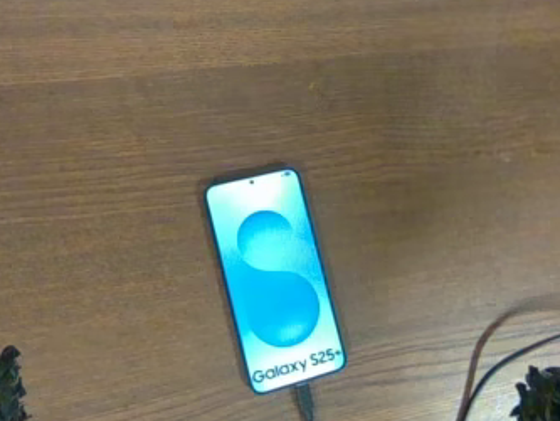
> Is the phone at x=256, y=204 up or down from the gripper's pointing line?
Down.
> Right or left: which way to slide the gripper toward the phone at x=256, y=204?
Left.
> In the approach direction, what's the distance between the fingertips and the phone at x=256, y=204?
29.9cm.
